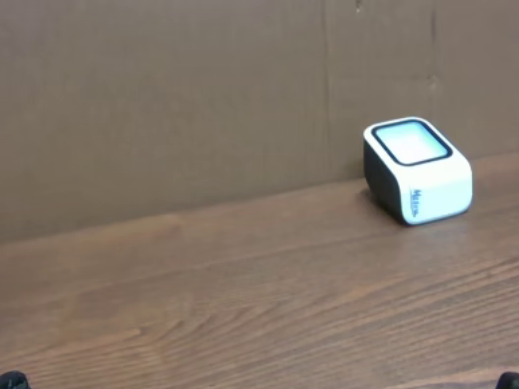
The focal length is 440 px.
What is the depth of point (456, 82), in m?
0.59
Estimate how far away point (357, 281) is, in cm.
42.2
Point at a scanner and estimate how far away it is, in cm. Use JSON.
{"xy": [416, 171], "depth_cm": 47.6}
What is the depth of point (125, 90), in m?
0.55
